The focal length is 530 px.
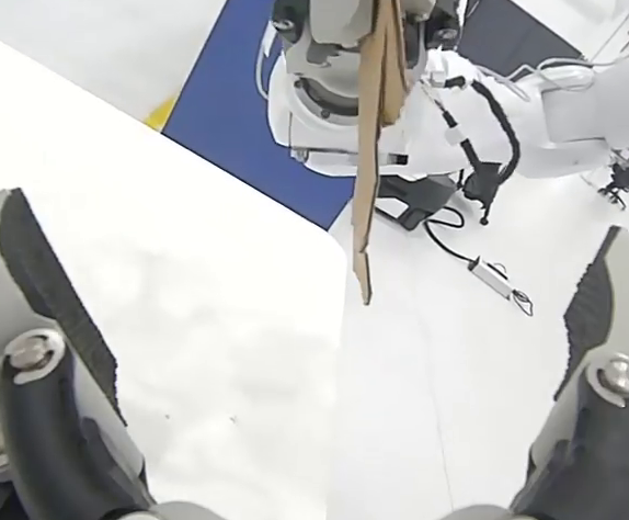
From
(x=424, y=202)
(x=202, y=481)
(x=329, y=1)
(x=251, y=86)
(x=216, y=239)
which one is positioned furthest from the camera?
(x=424, y=202)

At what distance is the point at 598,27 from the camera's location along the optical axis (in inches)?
281.47

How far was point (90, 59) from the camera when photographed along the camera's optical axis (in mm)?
2304

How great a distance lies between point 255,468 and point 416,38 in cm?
33.2

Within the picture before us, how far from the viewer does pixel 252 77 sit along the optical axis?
4.811 ft

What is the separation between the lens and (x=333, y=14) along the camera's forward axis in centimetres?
17.3

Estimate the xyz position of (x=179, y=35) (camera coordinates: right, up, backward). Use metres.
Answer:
(-0.843, 1.389, -3.154)

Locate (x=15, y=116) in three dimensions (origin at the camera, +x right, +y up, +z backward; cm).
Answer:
(-32.4, 15.4, -55.8)

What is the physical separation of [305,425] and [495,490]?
5.187 feet

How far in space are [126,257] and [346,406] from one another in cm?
135.5

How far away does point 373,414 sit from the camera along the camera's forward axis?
1.763 metres

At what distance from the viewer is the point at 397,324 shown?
7.285 feet

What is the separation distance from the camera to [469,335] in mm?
2455

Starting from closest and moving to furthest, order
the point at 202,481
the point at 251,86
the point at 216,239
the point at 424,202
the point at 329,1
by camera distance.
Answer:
1. the point at 329,1
2. the point at 202,481
3. the point at 216,239
4. the point at 251,86
5. the point at 424,202

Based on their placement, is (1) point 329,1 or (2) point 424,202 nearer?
(1) point 329,1

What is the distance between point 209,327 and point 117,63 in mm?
2332

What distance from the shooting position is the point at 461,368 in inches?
87.16

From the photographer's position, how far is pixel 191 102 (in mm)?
1542

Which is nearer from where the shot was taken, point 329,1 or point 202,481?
point 329,1

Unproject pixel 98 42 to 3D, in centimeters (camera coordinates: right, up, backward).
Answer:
(-106.2, 106.1, -248.5)

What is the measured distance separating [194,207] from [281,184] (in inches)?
41.37

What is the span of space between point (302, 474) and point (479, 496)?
153.0cm
